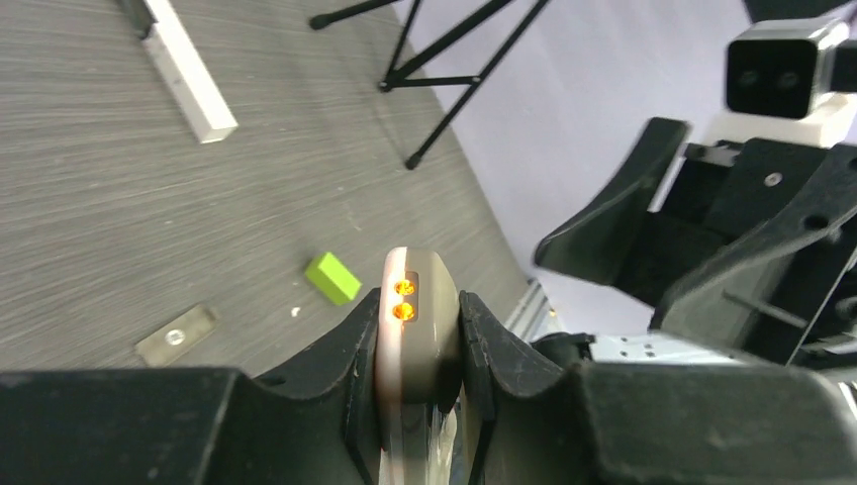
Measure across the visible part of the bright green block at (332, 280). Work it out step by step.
Physical size ~ 3.4 cm
Edges: (322, 291), (346, 267)
Apparent size = sqrt((346 - 322)**2 + (291 - 267)**2) = 34 px
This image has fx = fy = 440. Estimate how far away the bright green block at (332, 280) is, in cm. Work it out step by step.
Depth = focal length * physical size / apparent size = 440 * 3.4 / 34 = 44.0 cm
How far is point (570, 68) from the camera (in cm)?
73.3
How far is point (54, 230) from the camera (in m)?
0.284
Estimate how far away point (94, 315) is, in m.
0.285
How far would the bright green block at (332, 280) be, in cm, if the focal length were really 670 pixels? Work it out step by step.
Depth = focal length * physical size / apparent size = 670 * 3.4 / 34 = 67.0 cm
